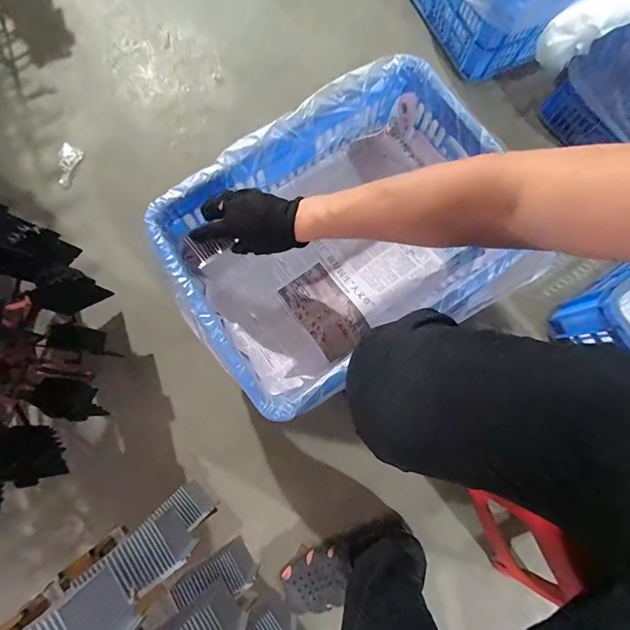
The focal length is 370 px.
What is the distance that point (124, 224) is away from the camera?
794mm

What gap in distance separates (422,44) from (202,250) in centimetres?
82.7

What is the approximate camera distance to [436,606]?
2.083 ft

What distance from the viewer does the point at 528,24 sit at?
2.361ft

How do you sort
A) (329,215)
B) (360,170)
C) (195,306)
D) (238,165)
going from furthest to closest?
(360,170), (238,165), (195,306), (329,215)

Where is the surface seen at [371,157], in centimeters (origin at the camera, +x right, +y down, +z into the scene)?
(10.0, -27.9, 65.7)

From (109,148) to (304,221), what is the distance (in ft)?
2.106

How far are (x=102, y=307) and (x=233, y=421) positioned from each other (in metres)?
0.348

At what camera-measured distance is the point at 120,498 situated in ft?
2.326

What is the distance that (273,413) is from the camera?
46.0 centimetres

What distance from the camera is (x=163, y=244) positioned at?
1.641 ft

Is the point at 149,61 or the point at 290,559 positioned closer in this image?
the point at 290,559

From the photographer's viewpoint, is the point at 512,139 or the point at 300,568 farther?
the point at 512,139

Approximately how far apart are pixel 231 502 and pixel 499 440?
55.3 centimetres

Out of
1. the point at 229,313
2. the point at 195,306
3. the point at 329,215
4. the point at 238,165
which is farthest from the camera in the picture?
the point at 229,313

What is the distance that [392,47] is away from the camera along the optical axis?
3.376 ft

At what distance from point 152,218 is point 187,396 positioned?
1.199 ft

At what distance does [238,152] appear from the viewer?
0.523m

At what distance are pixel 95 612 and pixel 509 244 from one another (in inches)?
17.88

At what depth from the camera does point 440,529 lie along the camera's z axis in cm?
72.0

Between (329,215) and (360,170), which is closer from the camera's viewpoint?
(329,215)

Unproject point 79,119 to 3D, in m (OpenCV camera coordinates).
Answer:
(-0.537, -0.445, 0.844)

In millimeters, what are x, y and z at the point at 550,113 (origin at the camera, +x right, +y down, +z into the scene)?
(531, -454, 834)
